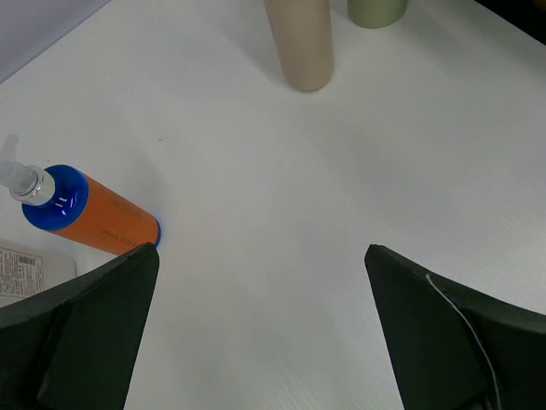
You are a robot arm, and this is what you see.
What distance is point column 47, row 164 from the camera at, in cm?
That's 47.2 cm.
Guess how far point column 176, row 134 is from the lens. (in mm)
Somewhere near 445 mm.
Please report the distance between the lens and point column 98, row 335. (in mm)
Approximately 96 mm.
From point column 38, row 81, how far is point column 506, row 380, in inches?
About 25.2 in.
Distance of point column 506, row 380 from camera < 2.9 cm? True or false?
False.
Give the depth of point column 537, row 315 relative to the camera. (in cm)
It's about 7.8 cm away.
